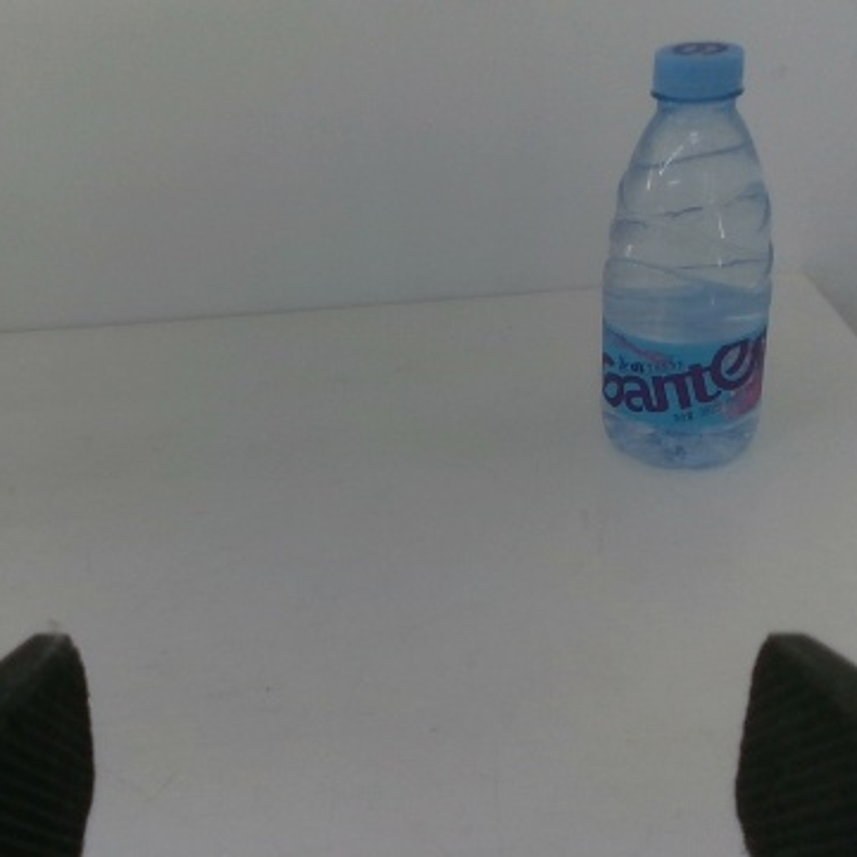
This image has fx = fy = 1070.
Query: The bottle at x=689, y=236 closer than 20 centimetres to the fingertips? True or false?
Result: False.
